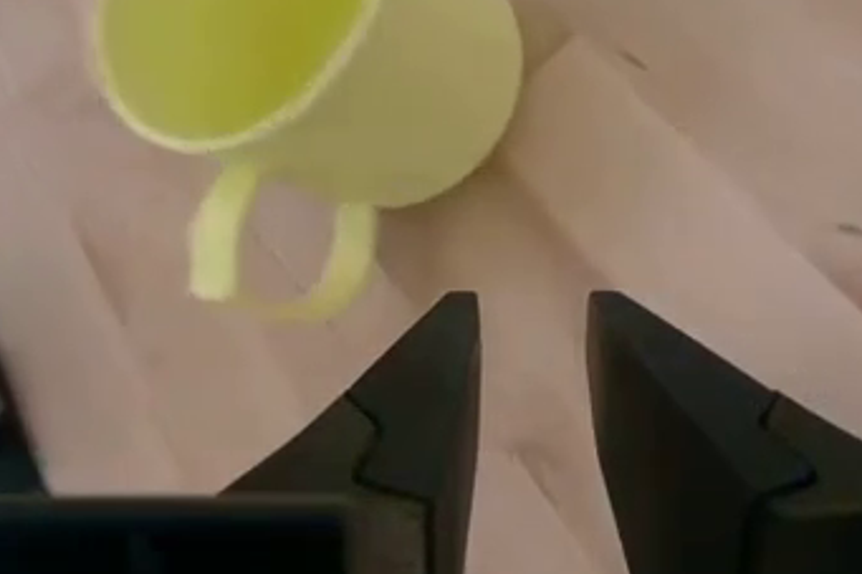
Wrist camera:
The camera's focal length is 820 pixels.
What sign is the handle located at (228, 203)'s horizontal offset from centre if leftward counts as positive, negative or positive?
Positive
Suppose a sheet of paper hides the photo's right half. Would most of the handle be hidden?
No
